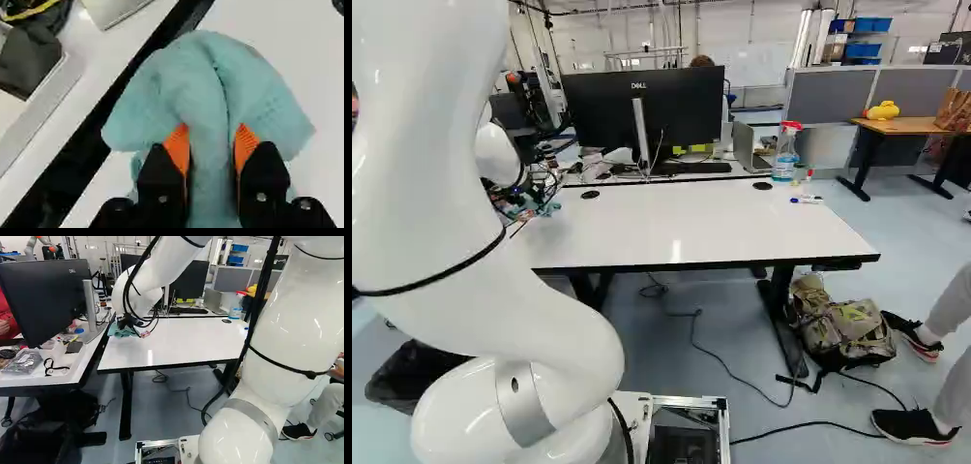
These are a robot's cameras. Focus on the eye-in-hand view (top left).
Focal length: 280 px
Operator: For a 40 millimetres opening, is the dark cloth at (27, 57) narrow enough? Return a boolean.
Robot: False
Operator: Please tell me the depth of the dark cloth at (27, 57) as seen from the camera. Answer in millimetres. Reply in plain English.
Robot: The dark cloth at (27, 57) has a depth from the camera of 334 millimetres.
